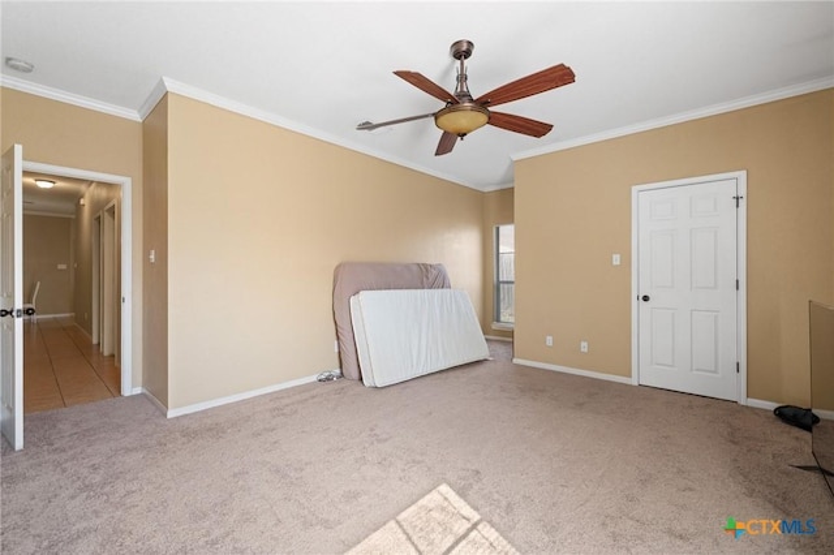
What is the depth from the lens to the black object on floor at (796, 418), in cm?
288.8
